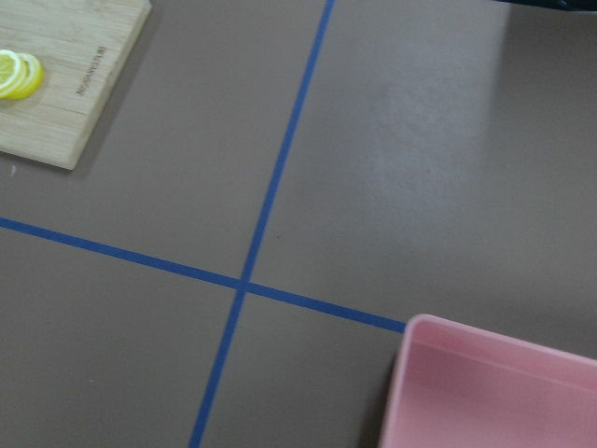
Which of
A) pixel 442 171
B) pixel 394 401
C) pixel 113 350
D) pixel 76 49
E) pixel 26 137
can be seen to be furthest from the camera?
pixel 76 49

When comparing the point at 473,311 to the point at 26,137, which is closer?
the point at 473,311

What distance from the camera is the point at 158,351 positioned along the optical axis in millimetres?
419

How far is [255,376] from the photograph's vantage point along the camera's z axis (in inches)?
15.94

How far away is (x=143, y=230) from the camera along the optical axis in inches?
18.12

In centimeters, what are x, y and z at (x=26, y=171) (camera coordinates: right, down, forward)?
(-31.4, -5.9, 49.5)

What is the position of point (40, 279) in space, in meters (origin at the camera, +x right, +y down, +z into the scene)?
(-0.272, 0.060, 0.452)

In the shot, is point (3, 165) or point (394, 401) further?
point (3, 165)

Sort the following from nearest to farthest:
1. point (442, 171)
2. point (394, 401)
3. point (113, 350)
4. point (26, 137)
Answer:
point (394, 401) < point (113, 350) < point (442, 171) < point (26, 137)

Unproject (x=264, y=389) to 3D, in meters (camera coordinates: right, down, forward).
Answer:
(-0.033, 0.155, 0.401)

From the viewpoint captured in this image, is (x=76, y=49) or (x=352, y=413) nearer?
(x=352, y=413)

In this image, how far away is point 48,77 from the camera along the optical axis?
0.52 metres

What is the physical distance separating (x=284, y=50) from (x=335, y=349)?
0.35 metres

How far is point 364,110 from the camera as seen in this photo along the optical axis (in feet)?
1.59

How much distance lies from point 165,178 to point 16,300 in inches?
7.77

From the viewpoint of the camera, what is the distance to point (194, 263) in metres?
0.44

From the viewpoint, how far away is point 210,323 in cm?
42.4

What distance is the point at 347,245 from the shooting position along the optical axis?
1.436ft

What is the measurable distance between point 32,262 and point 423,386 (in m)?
0.42

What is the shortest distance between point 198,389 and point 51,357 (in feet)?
0.50

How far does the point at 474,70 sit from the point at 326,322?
32.8 cm

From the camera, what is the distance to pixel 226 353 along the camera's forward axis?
0.41 meters

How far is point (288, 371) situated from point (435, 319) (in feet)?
0.52
